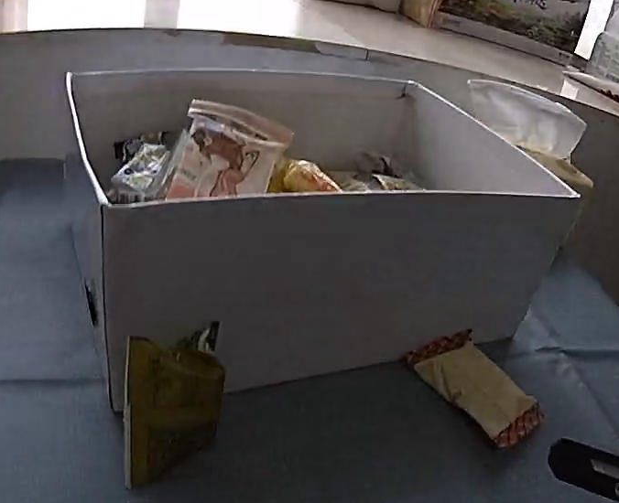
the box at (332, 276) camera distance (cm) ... 27.7
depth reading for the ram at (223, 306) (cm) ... not visible
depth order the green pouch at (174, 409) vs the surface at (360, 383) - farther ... surface at (360, 383)
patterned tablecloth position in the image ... no patterned tablecloth in this image
